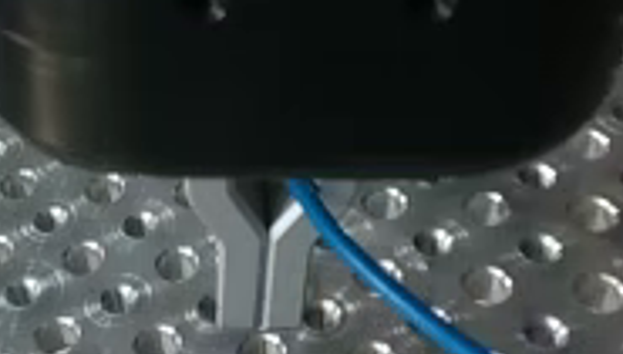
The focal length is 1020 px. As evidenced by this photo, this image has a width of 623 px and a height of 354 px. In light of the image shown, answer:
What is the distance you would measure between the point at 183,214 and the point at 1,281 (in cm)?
4.1

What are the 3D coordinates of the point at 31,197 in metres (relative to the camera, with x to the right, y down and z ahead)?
(-0.061, 0.004, 0.220)

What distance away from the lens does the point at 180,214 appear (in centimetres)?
21.5

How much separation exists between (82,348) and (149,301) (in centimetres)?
1.6

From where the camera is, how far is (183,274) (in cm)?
20.3

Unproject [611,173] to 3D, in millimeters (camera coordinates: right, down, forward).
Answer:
(61, 0, 220)

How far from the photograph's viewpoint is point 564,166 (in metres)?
0.22

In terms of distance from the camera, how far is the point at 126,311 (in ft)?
0.65

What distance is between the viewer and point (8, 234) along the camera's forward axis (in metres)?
0.21

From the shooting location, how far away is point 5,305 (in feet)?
0.65

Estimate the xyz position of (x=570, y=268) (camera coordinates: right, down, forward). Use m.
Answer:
(0.049, 0.018, 0.202)

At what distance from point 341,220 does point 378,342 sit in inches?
1.25

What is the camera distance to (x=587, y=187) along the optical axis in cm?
21.7

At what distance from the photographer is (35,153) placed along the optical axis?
0.754 ft

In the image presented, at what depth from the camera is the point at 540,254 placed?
20.6 centimetres

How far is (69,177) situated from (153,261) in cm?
3.3

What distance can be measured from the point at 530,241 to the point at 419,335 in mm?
32
